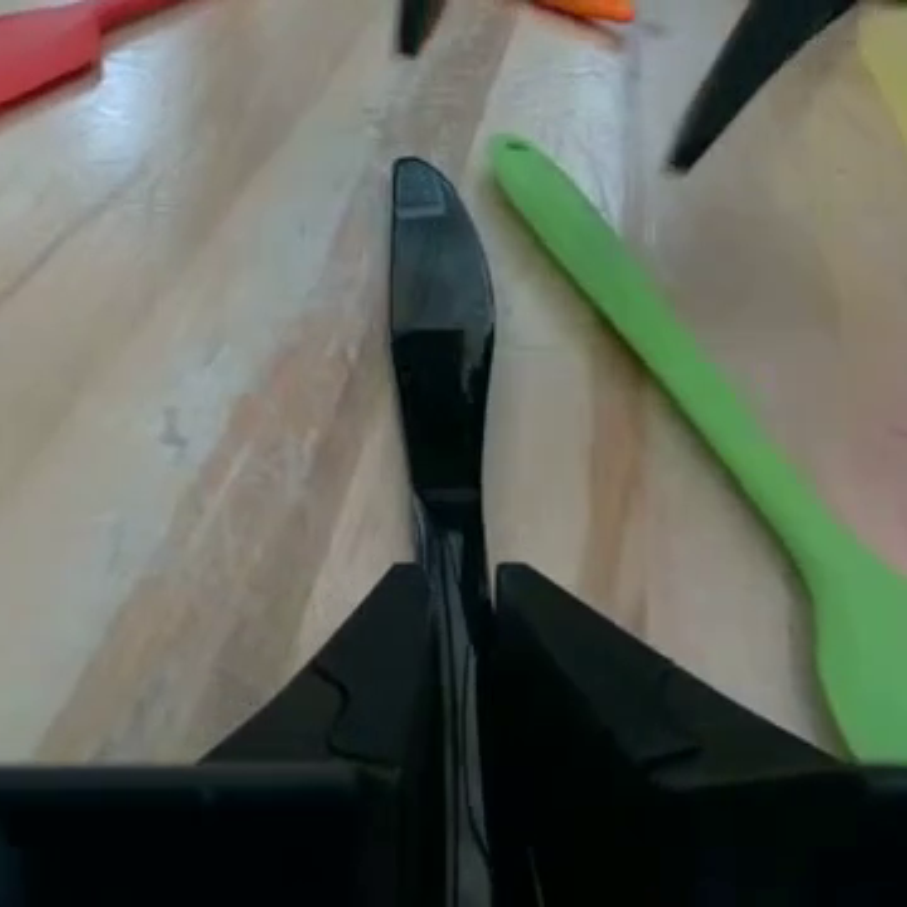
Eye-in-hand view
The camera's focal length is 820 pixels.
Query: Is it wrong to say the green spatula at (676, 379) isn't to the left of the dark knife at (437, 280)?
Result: No
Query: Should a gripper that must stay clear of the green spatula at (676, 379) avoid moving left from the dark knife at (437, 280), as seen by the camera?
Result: No
